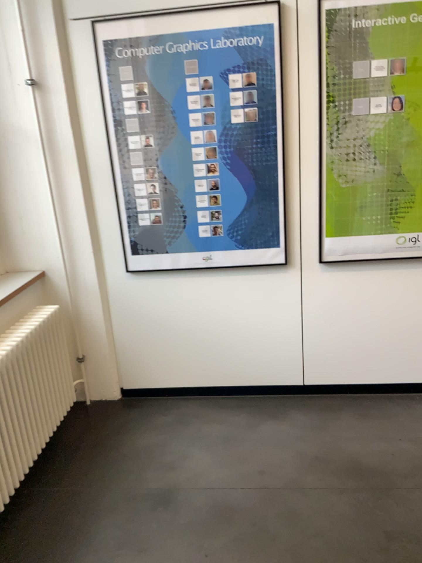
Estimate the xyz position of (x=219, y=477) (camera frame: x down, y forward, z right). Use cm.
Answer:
(97, 225, 5)

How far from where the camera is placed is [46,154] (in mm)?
2520

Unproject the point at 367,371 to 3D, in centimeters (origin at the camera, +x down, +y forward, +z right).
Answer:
(57, 279, 93)

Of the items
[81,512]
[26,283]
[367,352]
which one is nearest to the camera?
[81,512]

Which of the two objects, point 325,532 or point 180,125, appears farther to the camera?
point 180,125

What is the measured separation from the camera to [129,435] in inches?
103

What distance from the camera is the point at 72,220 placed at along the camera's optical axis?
2.62 m

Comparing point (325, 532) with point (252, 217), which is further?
point (252, 217)

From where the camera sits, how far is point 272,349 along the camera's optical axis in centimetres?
279

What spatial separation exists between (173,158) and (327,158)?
2.61ft

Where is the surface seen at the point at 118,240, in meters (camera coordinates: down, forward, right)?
(-0.20, 2.66, -0.51)

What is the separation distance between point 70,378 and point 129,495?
822 millimetres

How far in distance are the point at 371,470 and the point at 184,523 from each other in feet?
2.97

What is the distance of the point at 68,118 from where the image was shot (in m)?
2.46

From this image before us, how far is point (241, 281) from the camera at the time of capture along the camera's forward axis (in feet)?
8.81

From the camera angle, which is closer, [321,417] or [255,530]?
[255,530]

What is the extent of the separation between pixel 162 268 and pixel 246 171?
715 mm

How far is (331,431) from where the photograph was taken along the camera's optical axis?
8.27 ft

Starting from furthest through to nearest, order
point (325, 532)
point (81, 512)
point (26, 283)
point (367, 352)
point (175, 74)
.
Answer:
point (367, 352) > point (26, 283) > point (175, 74) > point (81, 512) > point (325, 532)

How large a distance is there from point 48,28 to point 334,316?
2.13 metres

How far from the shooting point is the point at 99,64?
238cm

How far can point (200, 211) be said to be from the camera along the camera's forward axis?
255cm

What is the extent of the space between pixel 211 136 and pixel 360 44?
32.6 inches
